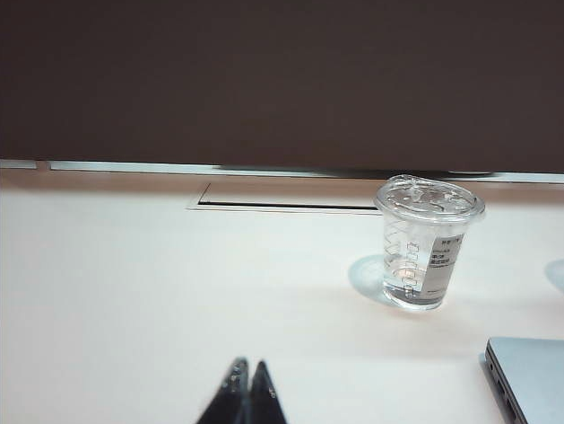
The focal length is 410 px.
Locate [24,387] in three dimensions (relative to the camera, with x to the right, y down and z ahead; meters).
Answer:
(-0.198, 0.135, 0.317)

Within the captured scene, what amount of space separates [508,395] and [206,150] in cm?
57.7

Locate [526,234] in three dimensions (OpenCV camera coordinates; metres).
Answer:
(0.333, 0.030, 0.549)

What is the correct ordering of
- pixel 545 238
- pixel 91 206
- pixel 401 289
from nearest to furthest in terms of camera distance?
pixel 401 289 < pixel 545 238 < pixel 91 206

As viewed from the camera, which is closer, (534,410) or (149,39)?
(534,410)

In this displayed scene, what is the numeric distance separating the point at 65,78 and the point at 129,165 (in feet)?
0.564

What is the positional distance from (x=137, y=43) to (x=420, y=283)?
549 mm

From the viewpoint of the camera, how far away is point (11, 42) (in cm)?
65.2

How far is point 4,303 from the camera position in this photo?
1.358ft

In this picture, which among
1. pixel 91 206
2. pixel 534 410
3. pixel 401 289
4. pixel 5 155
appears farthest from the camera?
pixel 5 155

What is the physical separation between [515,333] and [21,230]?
1.973ft

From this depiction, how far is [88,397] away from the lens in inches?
12.15

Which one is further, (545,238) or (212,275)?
(545,238)

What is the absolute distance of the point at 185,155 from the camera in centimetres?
73.0

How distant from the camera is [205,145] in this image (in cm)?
71.8

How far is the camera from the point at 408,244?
372 mm

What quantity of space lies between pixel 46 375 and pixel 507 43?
71.2cm

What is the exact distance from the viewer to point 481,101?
2.143 feet

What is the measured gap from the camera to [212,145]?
717 mm

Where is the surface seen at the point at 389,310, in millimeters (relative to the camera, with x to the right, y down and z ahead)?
(107, 97, 401)

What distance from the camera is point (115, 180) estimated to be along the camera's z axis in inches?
29.12

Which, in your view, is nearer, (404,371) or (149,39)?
(404,371)

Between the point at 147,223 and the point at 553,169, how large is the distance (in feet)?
2.230
